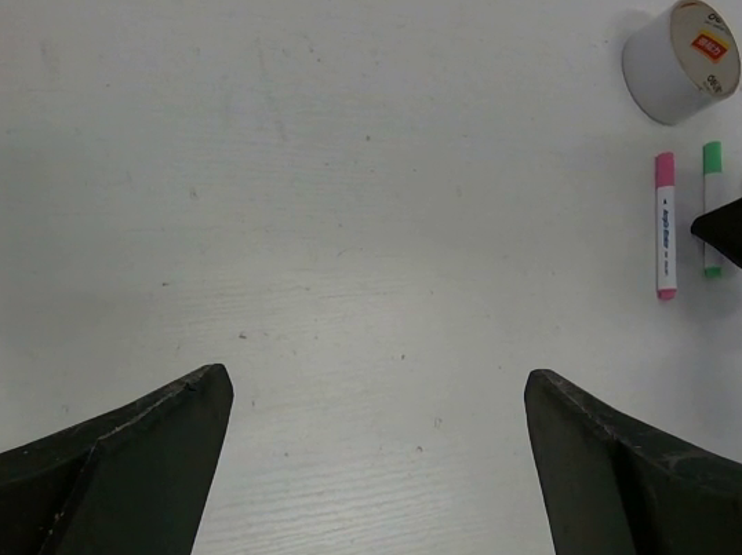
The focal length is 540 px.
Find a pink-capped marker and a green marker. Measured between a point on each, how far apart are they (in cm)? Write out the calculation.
Pink-capped marker: at (668, 285), depth ≈ 41.6 cm
Green marker: at (713, 175), depth ≈ 46.3 cm
Offset in the image plane ≈ 11.7 cm
Depth offset = 46.3 - 41.6 = 4.7 cm
Total distance = sqrt(offset in the image plane^2 + depth offset^2) = sqrt(11.7^2 + 4.7^2) = 12.6 cm
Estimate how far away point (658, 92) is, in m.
0.426
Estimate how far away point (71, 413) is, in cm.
25.3
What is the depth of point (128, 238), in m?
0.274
